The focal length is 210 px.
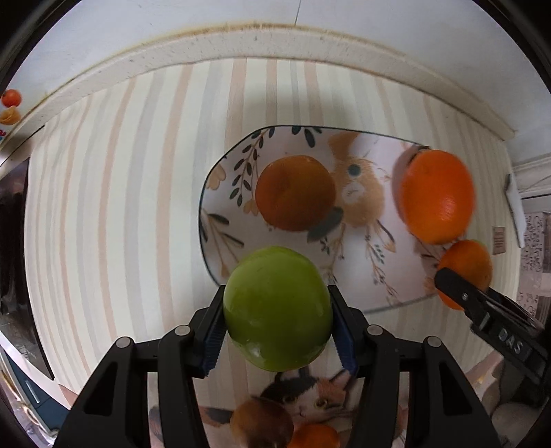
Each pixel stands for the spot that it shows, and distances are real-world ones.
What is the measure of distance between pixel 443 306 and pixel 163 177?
359mm

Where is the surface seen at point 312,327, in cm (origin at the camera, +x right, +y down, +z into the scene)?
(1.5, 4.0, 8.4)

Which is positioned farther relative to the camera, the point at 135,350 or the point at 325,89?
the point at 325,89

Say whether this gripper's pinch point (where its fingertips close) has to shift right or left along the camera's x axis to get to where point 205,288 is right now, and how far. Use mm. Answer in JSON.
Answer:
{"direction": "left", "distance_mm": 63}

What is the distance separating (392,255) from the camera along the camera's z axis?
0.19 metres

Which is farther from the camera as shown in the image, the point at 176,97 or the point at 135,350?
the point at 176,97

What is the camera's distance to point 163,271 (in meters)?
0.17

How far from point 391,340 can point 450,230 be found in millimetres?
128

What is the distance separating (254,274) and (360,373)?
0.197 ft

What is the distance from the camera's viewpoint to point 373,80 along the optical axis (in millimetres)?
200

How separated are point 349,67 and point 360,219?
0.20 m

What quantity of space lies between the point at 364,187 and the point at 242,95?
0.15 m

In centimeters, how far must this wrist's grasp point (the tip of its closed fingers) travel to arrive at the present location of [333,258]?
7.2

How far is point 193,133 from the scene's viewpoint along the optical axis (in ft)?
0.59

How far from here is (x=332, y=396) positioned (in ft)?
0.60

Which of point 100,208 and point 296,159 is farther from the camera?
point 100,208

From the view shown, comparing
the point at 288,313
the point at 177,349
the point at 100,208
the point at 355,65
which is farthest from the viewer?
the point at 355,65

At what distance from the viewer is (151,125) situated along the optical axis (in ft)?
0.57

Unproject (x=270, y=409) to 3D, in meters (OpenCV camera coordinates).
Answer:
(-0.006, 0.174, 0.156)

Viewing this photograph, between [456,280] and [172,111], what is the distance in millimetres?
307

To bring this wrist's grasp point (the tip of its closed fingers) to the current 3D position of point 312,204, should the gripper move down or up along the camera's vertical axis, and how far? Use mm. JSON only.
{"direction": "up", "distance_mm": 54}

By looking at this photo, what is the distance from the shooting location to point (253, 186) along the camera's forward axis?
17.4cm

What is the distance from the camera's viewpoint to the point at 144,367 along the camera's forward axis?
59 millimetres

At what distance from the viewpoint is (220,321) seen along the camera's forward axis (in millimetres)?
89

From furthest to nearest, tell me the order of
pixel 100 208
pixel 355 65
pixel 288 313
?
pixel 355 65 > pixel 100 208 > pixel 288 313

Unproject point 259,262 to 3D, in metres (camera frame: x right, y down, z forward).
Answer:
(-0.008, 0.013, 0.094)

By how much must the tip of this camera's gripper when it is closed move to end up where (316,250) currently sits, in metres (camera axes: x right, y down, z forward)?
(0.034, -0.021, 0.048)
